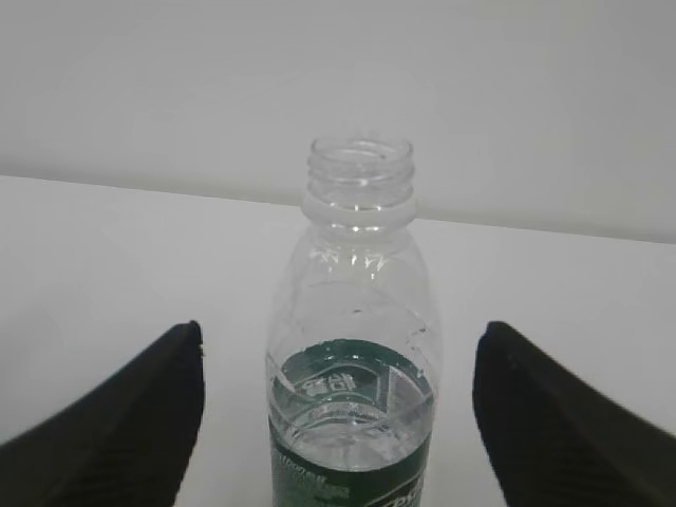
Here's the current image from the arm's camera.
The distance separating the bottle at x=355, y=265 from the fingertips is 27.3cm.
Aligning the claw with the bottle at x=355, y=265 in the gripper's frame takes 1.9cm to the right and 11.1cm down.
